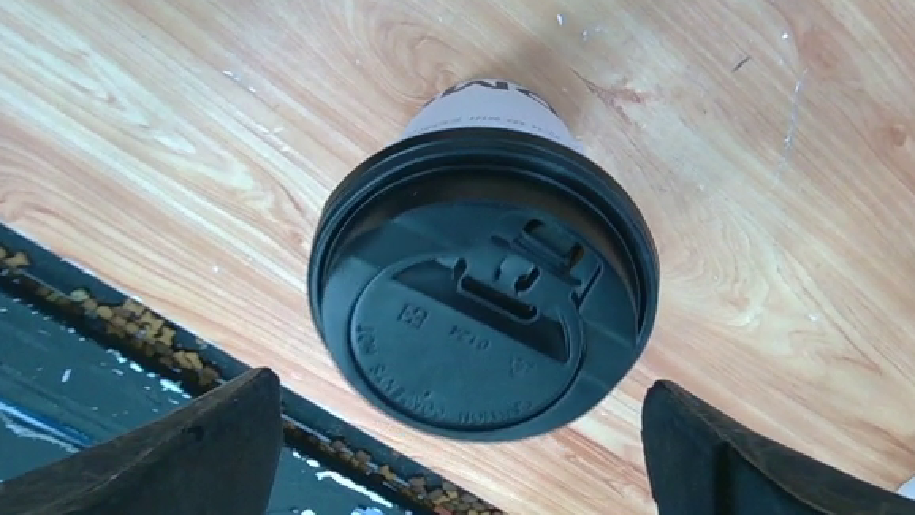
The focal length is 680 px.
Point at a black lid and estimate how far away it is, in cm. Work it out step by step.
Pixel: (482, 273)
Edges: (311, 265), (654, 302)
Size in the image = √((654 − 311)² + (302 − 265)²) = 345 px
Real size ≈ 8.6 cm
Distance = focal length × real size ÷ size in the image = 680 × 8.6 ÷ 345 = 17.0 cm
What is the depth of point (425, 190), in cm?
15.0
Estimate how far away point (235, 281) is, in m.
0.303
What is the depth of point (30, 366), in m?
0.329
